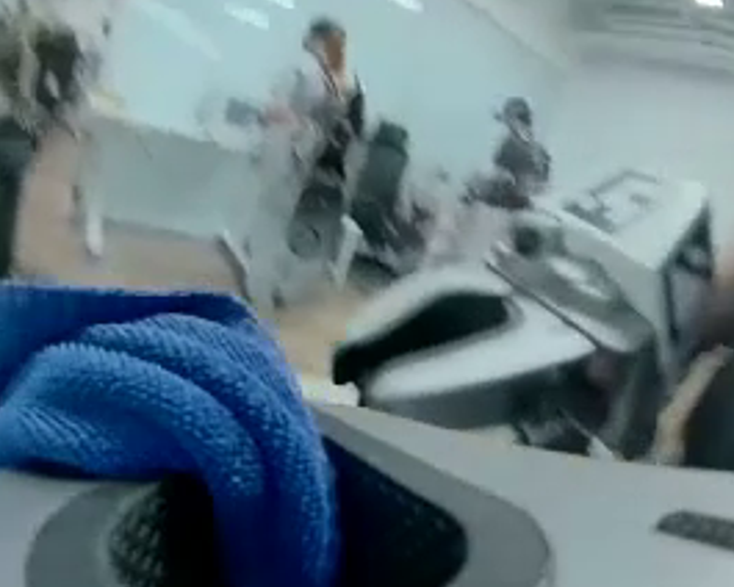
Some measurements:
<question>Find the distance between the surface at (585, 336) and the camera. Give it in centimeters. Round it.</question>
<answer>19 cm.</answer>
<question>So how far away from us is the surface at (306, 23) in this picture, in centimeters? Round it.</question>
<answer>241 cm.</answer>
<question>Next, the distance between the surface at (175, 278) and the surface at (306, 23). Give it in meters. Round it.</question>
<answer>1.90 m.</answer>
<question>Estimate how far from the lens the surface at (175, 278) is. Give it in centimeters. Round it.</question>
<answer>210 cm.</answer>
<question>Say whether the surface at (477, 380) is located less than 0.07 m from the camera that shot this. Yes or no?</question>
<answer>No.</answer>
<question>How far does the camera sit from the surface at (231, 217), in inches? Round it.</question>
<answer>102 in.</answer>
